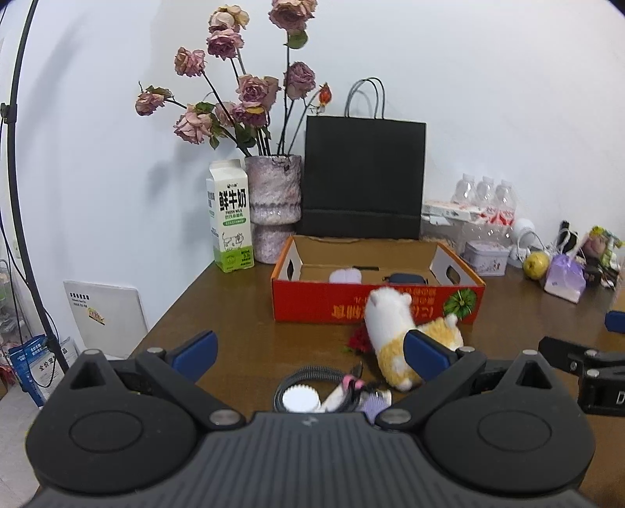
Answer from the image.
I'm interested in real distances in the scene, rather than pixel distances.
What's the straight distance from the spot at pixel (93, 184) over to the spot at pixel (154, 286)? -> Close to 16 inches.
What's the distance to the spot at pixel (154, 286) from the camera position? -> Maybe 33 inches.
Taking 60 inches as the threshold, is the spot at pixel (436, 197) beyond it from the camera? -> no
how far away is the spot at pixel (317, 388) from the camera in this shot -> 12 inches.
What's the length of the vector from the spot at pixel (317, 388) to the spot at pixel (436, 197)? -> The distance is about 23 inches.
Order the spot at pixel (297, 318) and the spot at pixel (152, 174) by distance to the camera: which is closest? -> Going with the spot at pixel (297, 318).
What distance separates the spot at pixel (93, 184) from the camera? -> 28 inches.
